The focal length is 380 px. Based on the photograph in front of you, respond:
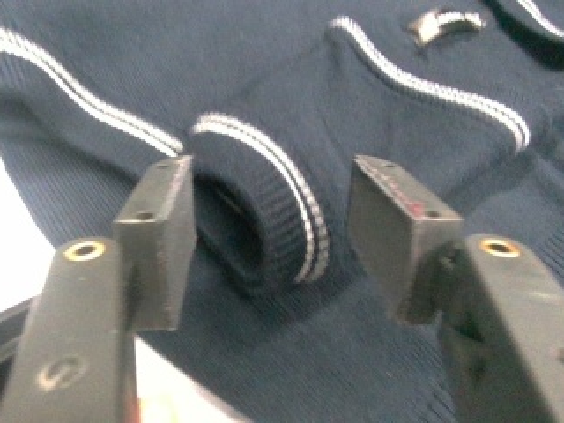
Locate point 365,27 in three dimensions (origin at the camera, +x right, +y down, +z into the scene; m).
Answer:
(0.046, -0.102, 0.214)

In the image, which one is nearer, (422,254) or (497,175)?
(422,254)

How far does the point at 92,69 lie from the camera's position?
0.14m

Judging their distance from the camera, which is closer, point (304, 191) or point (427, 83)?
point (304, 191)

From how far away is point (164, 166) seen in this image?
0.10 metres

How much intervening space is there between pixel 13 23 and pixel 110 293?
11.5 centimetres

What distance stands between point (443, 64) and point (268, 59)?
0.314ft

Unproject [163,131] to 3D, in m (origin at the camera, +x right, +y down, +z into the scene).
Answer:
(-0.044, -0.029, 0.137)

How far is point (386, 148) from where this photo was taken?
6.50 inches

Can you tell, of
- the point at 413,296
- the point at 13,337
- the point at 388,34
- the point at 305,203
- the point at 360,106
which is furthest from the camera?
the point at 388,34

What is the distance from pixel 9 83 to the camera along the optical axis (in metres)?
0.11

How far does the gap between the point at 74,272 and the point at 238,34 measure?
157 millimetres

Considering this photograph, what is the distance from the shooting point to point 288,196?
0.12m

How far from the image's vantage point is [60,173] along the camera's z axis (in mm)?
122

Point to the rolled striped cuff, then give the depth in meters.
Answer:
[267,212], 0.115 meters

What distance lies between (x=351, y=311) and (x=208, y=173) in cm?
7.5

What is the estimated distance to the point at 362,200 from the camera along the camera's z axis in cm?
10.5

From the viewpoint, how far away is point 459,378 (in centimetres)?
7.1
